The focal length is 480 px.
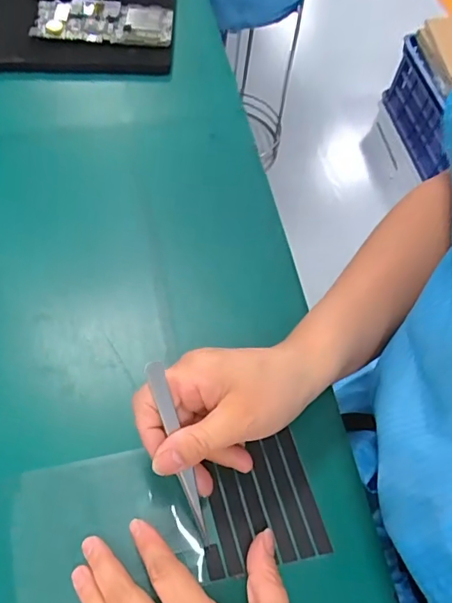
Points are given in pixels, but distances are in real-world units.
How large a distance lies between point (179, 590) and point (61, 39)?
567 mm

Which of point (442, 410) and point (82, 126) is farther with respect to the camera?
point (82, 126)

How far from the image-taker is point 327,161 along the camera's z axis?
80.58 inches

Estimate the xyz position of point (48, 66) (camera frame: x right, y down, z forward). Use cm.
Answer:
(-19.7, -24.7, 53.9)

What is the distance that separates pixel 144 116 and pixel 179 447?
377mm

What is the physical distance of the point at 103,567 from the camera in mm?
255

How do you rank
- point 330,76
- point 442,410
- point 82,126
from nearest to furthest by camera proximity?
1. point 442,410
2. point 82,126
3. point 330,76

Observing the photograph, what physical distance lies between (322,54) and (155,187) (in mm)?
1363

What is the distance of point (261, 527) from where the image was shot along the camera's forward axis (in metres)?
0.308

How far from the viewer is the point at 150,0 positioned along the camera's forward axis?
0.617m

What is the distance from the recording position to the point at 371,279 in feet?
1.182

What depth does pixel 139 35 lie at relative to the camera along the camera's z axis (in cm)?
57.5

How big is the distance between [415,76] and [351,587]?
59.32 inches

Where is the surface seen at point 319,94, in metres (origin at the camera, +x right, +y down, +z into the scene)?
(0.287, -0.665, 1.804)

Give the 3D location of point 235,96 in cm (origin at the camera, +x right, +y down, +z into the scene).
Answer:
(0.3, -21.5, 57.1)

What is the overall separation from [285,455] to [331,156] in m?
1.871

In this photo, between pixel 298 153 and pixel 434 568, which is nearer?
pixel 434 568

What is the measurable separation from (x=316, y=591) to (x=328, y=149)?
1899 millimetres

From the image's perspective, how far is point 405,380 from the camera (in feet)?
0.991

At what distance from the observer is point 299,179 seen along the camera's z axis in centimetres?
205.0

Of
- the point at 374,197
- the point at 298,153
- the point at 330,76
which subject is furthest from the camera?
the point at 374,197

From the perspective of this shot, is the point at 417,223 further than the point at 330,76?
No

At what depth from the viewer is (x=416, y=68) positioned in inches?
59.54
